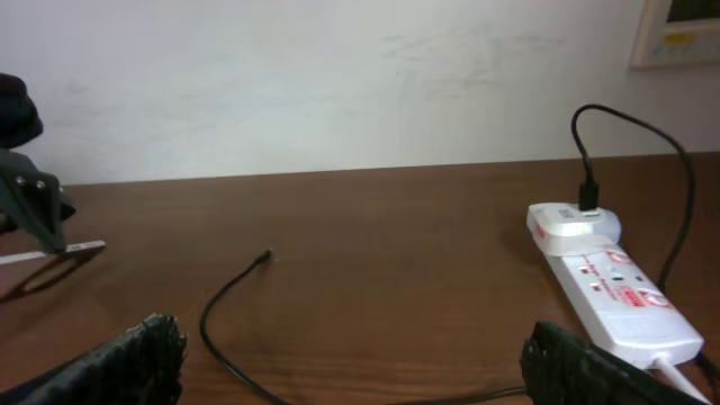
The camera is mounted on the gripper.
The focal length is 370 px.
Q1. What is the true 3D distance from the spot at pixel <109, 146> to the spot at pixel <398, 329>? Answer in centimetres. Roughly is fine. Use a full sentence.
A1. As the crow flies, the spot at pixel <109, 146> to the spot at pixel <398, 329> is 62 cm.

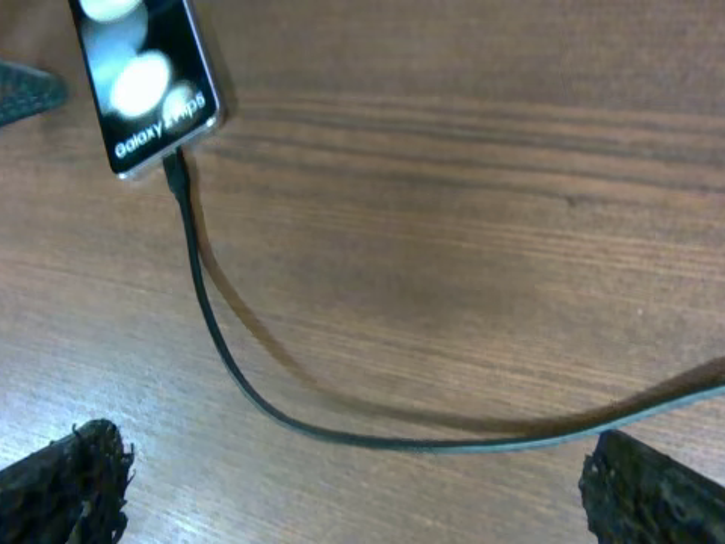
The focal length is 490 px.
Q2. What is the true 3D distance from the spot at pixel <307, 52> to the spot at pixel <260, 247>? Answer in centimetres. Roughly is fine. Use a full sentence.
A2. As the crow flies, the spot at pixel <307, 52> to the spot at pixel <260, 247> is 10 cm.

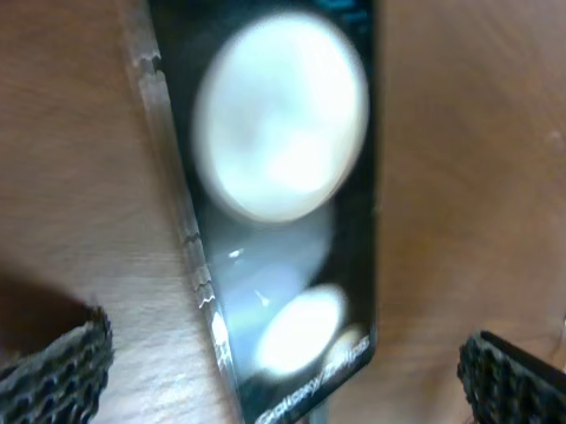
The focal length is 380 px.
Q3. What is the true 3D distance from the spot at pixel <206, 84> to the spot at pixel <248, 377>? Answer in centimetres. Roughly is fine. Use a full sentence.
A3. As the crow flies, the spot at pixel <206, 84> to the spot at pixel <248, 377> is 9 cm.

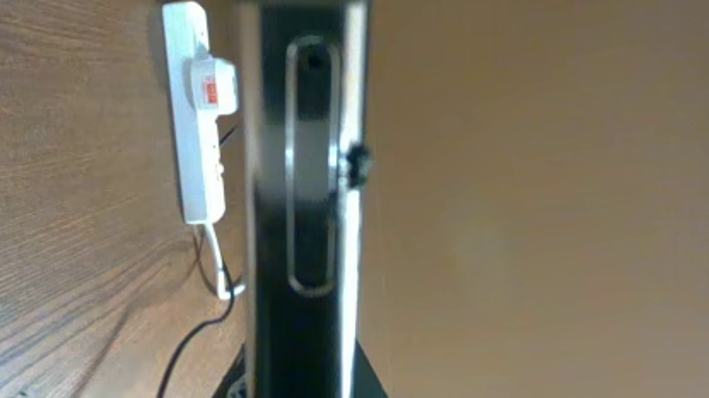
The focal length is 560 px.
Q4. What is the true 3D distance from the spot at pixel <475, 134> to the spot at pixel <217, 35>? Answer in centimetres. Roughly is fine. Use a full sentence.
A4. As the crow flies, the spot at pixel <475, 134> to the spot at pixel <217, 35> is 44 cm.

